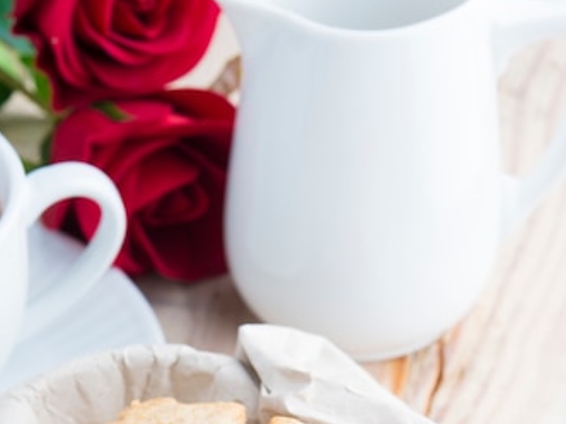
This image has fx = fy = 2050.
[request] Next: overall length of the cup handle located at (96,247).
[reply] 5.7 cm
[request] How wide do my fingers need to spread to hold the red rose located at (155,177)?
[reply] 6.5 cm
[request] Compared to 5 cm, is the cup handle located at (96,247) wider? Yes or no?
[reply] No
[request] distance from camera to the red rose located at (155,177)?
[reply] 68.4 cm
